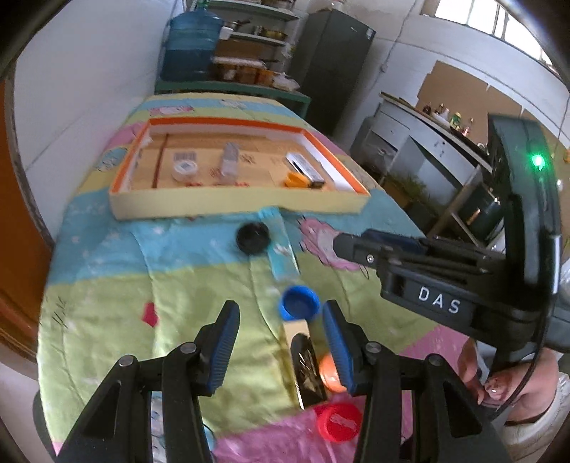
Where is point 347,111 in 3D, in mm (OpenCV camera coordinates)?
(733, -1526, 2007)

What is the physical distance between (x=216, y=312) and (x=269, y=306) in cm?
4.1

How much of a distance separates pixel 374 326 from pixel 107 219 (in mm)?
271

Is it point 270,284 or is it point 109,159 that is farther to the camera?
point 109,159

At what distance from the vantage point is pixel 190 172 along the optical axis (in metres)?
0.220

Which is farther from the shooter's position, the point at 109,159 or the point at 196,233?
the point at 109,159

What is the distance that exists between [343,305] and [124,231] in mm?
209

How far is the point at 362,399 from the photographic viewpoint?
12.7cm

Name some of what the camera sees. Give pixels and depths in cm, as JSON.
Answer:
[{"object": "black cap", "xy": [253, 237], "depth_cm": 18.7}, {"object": "orange ball", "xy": [330, 372], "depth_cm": 11.7}, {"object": "red cap", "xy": [338, 422], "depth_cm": 10.3}, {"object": "blue cap", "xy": [298, 303], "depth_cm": 16.8}, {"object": "orange-rimmed shallow box", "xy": [235, 208], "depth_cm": 21.1}]

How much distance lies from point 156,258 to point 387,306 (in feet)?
0.705

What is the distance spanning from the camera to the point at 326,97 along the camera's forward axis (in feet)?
5.907

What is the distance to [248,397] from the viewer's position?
114mm

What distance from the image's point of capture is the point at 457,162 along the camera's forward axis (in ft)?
2.691

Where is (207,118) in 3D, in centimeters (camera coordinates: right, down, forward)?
(-12.8, -22.5, 31.3)

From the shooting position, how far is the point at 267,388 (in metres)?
0.121

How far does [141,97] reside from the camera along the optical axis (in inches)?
18.04

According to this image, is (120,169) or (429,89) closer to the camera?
(120,169)

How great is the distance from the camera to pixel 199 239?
7.18 inches
